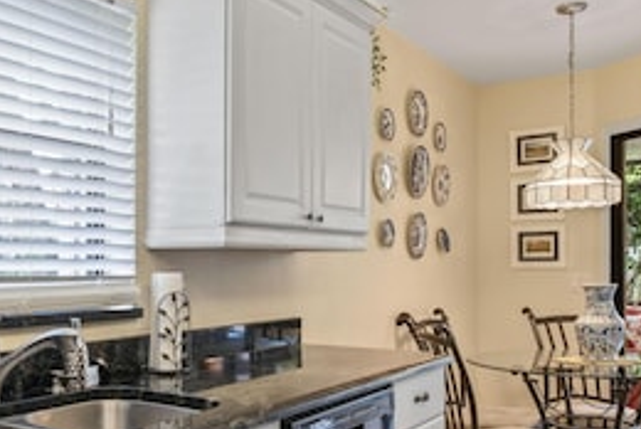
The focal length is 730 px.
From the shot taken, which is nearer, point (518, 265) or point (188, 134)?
point (188, 134)

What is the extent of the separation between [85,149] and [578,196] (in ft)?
8.92

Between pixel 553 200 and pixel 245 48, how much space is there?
2.25 meters

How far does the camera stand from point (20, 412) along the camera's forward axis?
1.67 meters

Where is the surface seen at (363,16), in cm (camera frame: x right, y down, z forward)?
(14, -76, 300)

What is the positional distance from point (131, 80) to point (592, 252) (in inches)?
142

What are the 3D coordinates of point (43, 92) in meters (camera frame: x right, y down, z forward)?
(-0.78, -0.34, 1.98)

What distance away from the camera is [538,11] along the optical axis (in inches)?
158

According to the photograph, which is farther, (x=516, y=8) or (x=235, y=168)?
(x=516, y=8)

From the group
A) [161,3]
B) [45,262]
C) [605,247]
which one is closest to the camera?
[45,262]

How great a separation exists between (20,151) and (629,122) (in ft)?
13.1

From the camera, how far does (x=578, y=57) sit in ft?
16.1

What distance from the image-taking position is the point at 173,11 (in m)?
2.32

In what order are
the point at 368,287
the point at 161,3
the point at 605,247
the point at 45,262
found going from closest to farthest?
1. the point at 45,262
2. the point at 161,3
3. the point at 368,287
4. the point at 605,247

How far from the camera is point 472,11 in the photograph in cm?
394

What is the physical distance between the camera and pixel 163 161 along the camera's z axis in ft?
7.55

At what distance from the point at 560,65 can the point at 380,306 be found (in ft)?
6.94

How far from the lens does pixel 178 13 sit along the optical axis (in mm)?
2306

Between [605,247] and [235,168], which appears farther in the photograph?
[605,247]

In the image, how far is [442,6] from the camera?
3.85 meters

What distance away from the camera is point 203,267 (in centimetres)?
258

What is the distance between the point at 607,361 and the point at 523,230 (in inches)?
71.8

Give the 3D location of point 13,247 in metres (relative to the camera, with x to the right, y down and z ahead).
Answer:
(-0.83, 0.09, 1.86)
